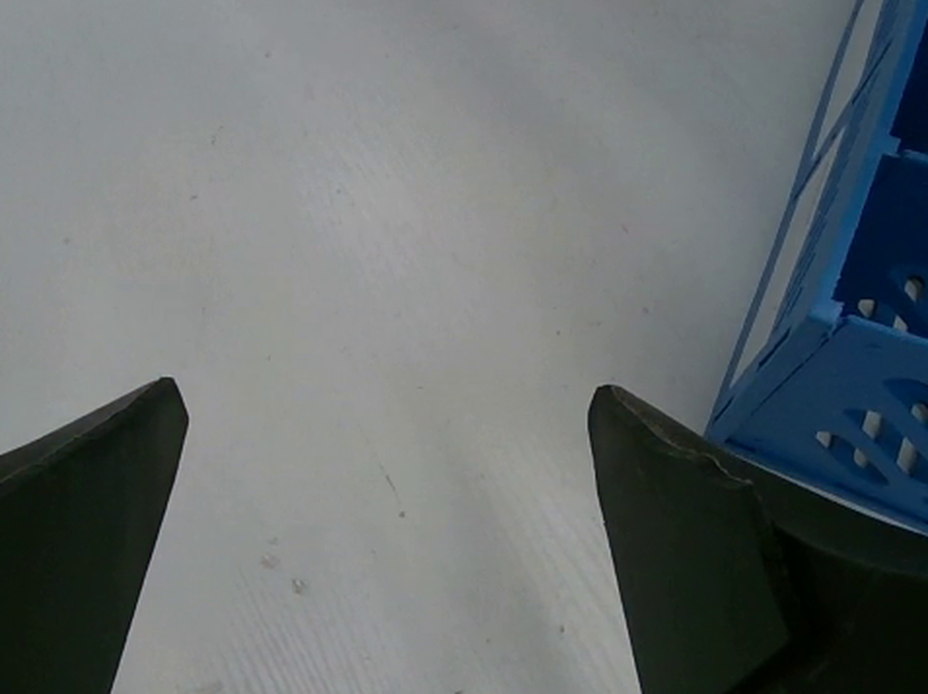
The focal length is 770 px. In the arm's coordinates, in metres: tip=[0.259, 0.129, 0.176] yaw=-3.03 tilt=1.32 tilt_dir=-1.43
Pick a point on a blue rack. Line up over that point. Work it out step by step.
Blue rack: at (880, 383)
Where the gripper would land: (443, 534)
Error right in the image ≈ 0.123 m
Error up in the image ≈ 0.021 m
Image right, in the arm's axes = (cos(yaw), sin(yaw)) = (cos(-3.03), sin(-3.03)) = (-0.994, -0.111)
Image up, in the arm's axes = (-sin(yaw), cos(yaw)) = (0.111, -0.994)
Move = error right × image right + error up × image up = 0.123 × (-0.994, -0.111) + 0.021 × (0.111, -0.994) = (-0.120, -0.035) m
Target = tip + move = (0.259, 0.129) + (-0.120, -0.035) = (0.139, 0.094) m
Length of the move = √((-0.120)² + (-0.035)²) = 0.125 m
Lined up already (within 0.02 m)? 0.125 ≥ 0.02, so no
